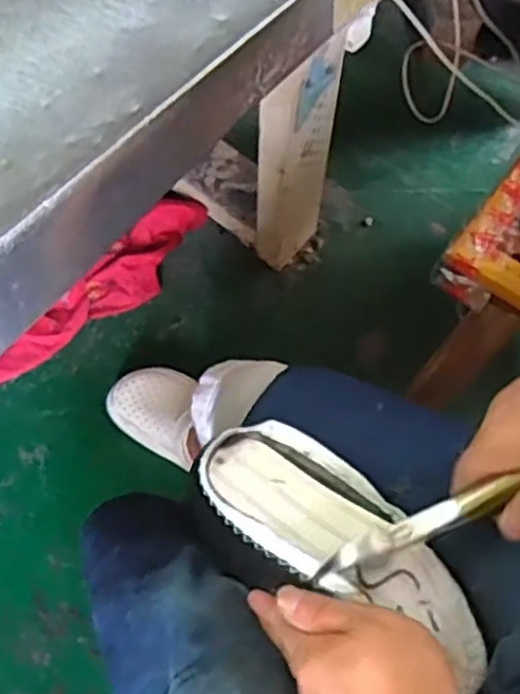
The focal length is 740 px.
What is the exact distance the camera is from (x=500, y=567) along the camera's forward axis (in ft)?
1.471

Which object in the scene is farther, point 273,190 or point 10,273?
point 273,190

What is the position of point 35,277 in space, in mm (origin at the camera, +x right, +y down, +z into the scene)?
(-116, -36, 388)

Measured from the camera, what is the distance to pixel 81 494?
102.4 centimetres

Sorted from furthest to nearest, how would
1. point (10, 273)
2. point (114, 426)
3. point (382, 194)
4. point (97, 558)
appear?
1. point (382, 194)
2. point (114, 426)
3. point (97, 558)
4. point (10, 273)

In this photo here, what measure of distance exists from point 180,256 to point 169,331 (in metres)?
0.118

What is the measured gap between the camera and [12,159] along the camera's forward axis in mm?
397

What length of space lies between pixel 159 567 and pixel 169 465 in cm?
51.8

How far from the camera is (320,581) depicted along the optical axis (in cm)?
43.0

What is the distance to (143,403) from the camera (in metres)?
1.009

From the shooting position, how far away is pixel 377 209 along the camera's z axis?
123.5 cm

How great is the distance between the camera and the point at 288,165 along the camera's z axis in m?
0.924

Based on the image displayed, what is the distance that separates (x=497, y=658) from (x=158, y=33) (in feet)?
1.359

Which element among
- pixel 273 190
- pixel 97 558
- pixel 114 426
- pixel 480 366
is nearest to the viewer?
pixel 97 558

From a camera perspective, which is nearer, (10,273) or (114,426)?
(10,273)

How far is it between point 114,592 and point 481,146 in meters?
1.073

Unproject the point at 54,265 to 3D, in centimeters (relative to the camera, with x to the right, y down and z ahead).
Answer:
(-10.7, -4.3, 39.2)

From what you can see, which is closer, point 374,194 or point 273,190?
point 273,190

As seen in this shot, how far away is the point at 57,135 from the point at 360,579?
30.6 centimetres

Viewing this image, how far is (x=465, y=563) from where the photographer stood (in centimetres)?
45.8

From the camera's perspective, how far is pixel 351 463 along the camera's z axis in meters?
0.481

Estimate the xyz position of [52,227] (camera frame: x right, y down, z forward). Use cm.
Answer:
(-10.5, -6.1, 38.1)

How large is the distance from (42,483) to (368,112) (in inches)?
36.27
